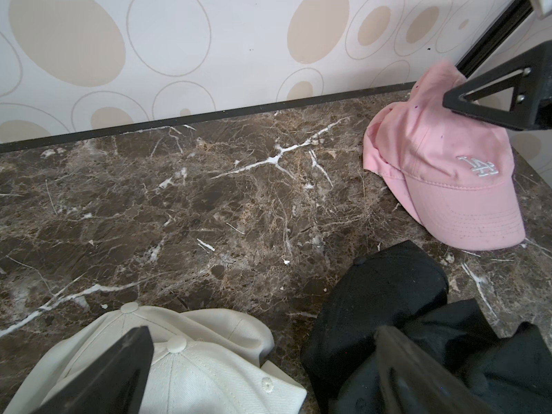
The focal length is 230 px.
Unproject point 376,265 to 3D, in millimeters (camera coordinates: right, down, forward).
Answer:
(108, 59, 259)

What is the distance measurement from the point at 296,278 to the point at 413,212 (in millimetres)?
211

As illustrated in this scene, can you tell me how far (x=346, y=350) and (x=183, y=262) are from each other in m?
0.192

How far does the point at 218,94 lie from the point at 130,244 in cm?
26.8

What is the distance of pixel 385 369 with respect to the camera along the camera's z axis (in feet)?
0.307

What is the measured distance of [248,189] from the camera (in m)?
0.332

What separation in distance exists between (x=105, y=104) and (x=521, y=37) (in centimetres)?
79.7

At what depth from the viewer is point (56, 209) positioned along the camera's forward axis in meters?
0.265

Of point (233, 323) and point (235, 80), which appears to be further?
point (235, 80)

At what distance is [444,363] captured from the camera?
187mm

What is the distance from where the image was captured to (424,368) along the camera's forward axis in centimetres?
7.3

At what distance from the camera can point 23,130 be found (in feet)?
0.996

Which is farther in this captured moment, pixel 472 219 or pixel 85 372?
pixel 472 219

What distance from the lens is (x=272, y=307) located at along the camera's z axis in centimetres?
27.2

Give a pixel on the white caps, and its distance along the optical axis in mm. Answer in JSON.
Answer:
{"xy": [198, 358], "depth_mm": 166}

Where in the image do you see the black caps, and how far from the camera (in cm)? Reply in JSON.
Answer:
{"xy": [382, 304], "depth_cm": 22.2}

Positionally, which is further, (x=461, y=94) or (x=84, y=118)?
(x=84, y=118)

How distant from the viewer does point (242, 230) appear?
0.996ft

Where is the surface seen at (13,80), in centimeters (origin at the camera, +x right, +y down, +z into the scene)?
(-31.8, -14.4, 26.0)
